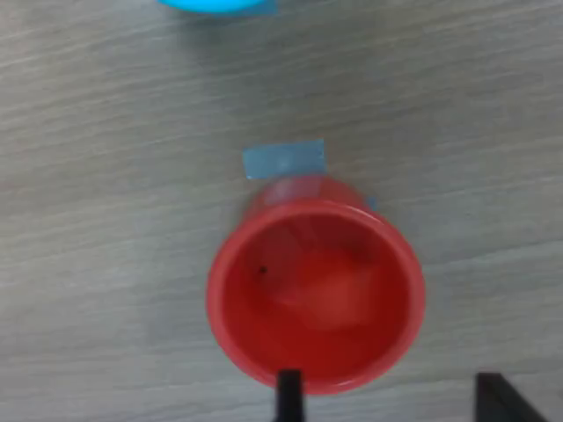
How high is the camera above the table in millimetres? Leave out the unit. 282
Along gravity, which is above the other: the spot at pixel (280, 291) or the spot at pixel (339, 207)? spot at pixel (339, 207)
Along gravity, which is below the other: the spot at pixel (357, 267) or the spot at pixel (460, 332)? spot at pixel (460, 332)
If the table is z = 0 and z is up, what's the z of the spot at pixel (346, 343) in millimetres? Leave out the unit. 56
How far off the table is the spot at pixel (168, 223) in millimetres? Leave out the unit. 0
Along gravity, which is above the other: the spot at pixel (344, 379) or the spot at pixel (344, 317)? spot at pixel (344, 379)
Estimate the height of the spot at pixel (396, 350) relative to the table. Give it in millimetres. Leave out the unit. 82
